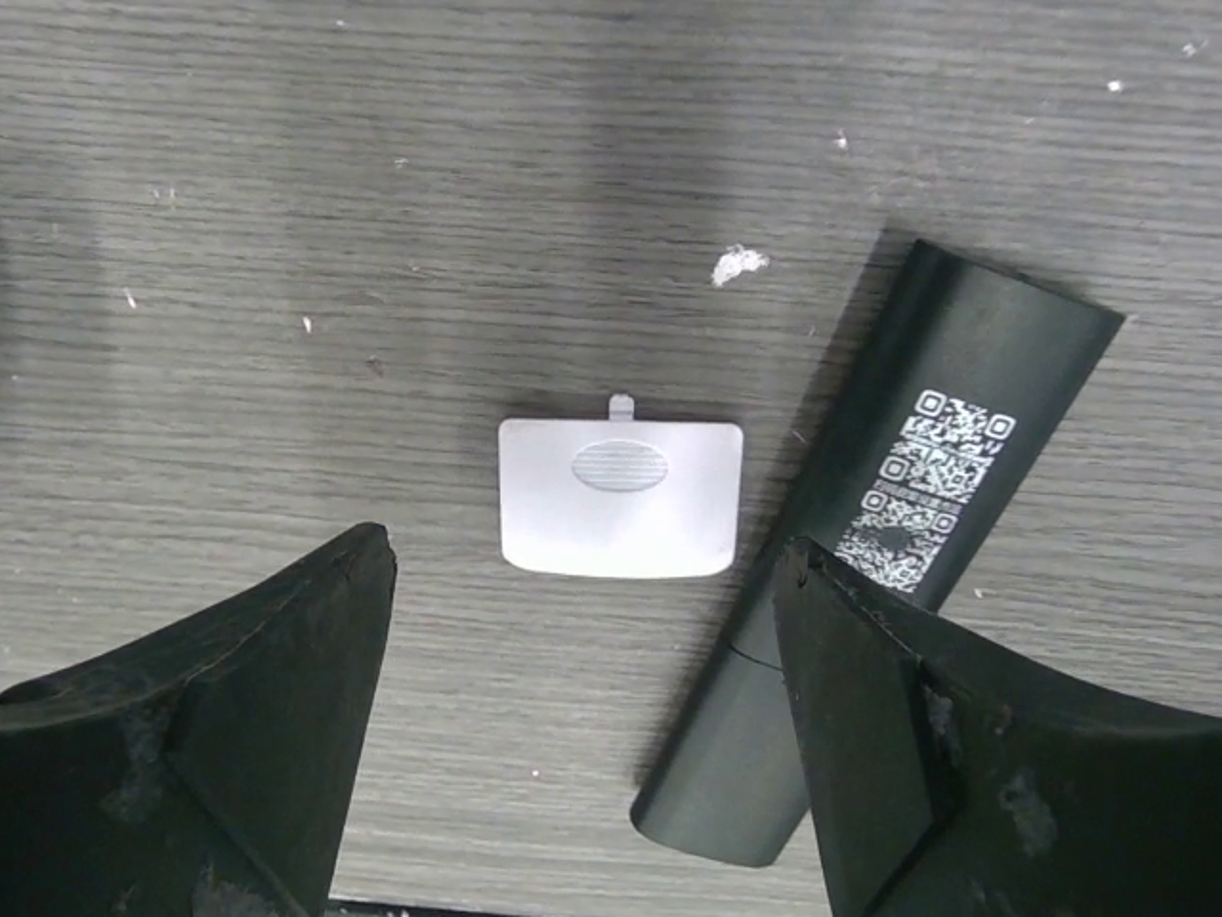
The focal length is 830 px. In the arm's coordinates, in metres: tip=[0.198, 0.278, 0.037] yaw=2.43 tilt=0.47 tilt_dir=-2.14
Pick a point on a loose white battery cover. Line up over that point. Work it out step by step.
Loose white battery cover: at (621, 497)
Going straight down, the gripper lands at: (589, 498)
Offset right in the image ≈ 0.007 m
Offset up in the image ≈ -0.001 m
Image right, in the arm's axes = (cos(yaw), sin(yaw)) = (cos(2.43), sin(2.43)) = (-0.757, 0.653)
Image up, in the arm's axes = (-sin(yaw), cos(yaw)) = (-0.653, -0.757)
Move = offset right × image right + offset up × image up = 0.007 × (-0.757, 0.653) + (-0.001) × (-0.653, -0.757) = (-0.005, 0.005) m
Goal = tip + move = (0.198, 0.278) + (-0.005, 0.005) = (0.193, 0.283) m
Length of the move = √((-0.005)² + 0.005²) = 0.007 m
Already lined up (within 0.02 m)? 0.007 < 0.02, so yes
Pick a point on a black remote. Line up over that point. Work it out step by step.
Black remote: at (900, 518)
Going straight down, the gripper lands at: (589, 498)
Offset right in the image ≈ 0.060 m
Offset up in the image ≈ 0.002 m
Image right, in the arm's axes = (cos(yaw), sin(yaw)) = (cos(2.43), sin(2.43)) = (-0.757, 0.653)
Image up, in the arm's axes = (-sin(yaw), cos(yaw)) = (-0.653, -0.757)
Move = offset right × image right + offset up × image up = 0.060 × (-0.757, 0.653) + 0.002 × (-0.653, -0.757) = (-0.047, 0.038) m
Goal = tip + move = (0.198, 0.278) + (-0.047, 0.038) = (0.151, 0.316) m
Length of the move = √((-0.047)² + 0.038²) = 0.060 m
Already lined up (within 0.02 m)? 0.060 ≥ 0.02, so no
